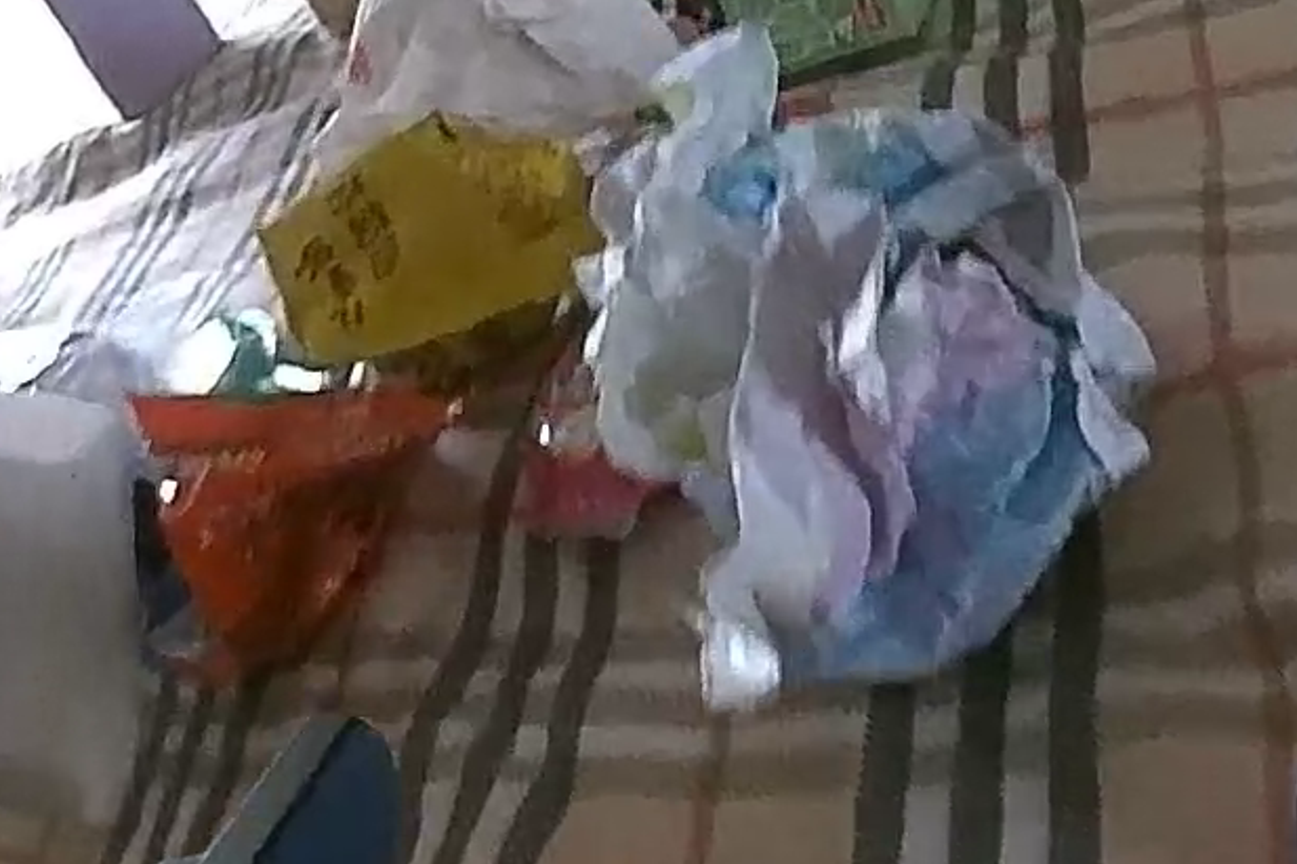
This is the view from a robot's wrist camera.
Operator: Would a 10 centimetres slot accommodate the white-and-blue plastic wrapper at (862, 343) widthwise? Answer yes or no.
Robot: Yes.
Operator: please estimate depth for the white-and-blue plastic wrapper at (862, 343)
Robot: Around 14.1 centimetres.
